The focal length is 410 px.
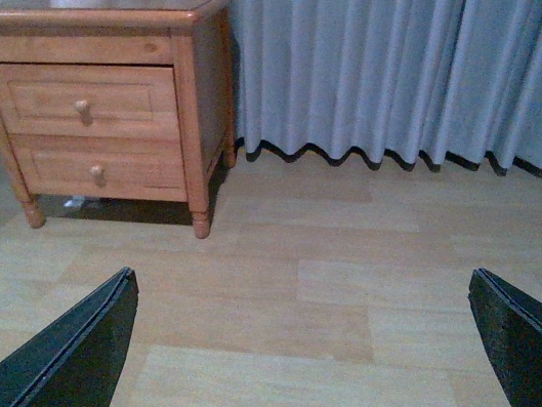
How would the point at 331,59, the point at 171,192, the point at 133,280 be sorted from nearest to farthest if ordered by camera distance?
the point at 133,280 → the point at 171,192 → the point at 331,59

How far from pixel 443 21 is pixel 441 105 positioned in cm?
23.7

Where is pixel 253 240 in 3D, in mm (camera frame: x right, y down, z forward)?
(-42, 89, 991)

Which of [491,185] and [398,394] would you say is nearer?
[398,394]

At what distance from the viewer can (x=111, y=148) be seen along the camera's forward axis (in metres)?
0.828

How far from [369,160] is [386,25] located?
0.428 meters

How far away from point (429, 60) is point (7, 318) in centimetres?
112.2

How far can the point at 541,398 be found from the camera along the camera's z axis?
0.080 m

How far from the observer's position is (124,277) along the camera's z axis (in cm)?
9.4

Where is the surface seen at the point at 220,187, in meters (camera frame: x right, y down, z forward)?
(-0.144, -0.048, 1.173)

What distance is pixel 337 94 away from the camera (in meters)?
1.134

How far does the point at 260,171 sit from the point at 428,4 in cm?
63.3

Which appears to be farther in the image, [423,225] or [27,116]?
[423,225]

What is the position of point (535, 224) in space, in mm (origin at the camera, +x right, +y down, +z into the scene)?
(681, 53, 1048)

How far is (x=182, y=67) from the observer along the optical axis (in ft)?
2.440

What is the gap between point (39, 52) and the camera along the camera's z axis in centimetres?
74.5

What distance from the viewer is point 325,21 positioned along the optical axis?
3.417 feet

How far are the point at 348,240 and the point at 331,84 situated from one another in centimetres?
44.3

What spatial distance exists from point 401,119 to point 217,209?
0.589 m

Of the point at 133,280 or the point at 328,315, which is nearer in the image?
the point at 133,280

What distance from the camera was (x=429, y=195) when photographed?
115.9 centimetres

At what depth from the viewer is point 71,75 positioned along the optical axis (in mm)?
766

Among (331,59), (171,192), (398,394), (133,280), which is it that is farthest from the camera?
(331,59)
